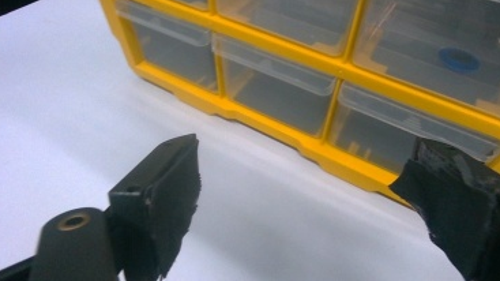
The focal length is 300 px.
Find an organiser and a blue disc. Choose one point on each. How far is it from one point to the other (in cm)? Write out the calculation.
Organiser: at (278, 87), depth ≈ 27.4 cm
Blue disc: at (457, 59), depth ≈ 17.8 cm
Gap in the image plane ≈ 10.6 cm
Depth gap = 27.4 − 17.8 = 9.6 cm
Distance = √(gap in the image plane² + depth gap²) = √(10.6² + 9.6²) = 14.3 cm
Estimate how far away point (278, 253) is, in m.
0.25
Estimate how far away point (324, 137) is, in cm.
28.0
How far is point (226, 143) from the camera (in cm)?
31.7
